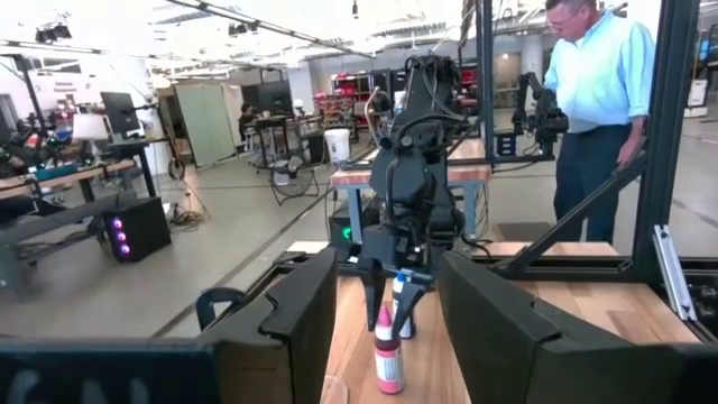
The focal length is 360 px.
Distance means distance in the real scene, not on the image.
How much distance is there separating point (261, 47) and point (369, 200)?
12.554 feet

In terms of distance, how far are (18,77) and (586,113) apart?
4.864 m

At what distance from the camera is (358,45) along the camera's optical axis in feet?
16.424

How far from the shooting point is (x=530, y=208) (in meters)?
3.421

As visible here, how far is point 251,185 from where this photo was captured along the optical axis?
5572 millimetres

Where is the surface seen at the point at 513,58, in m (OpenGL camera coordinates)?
(1.759, 1.698, -4.185)

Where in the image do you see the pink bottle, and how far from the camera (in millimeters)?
[386, 350], 463 millimeters

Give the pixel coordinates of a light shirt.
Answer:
(601,67)

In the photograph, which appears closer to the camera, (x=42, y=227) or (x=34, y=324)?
(x=34, y=324)

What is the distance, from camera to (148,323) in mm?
2349

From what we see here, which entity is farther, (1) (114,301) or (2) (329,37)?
(2) (329,37)

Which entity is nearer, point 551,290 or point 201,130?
point 551,290

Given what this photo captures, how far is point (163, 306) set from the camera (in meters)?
2.542

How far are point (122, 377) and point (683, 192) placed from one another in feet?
15.095

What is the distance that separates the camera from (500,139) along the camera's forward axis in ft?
6.981

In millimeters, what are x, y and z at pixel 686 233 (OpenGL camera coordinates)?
(2375, -209, -2629)

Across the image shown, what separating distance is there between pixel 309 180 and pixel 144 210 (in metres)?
2.479

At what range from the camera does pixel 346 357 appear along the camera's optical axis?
560mm

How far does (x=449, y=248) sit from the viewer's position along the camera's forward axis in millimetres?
749
